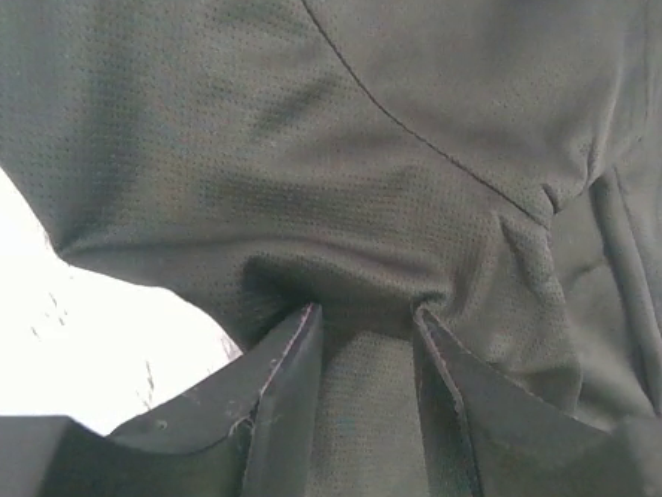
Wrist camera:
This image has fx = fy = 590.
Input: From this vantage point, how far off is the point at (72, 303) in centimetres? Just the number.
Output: 12.8
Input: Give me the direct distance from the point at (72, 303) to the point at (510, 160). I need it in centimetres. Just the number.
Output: 12.7
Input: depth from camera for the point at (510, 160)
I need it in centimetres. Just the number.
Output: 17.6
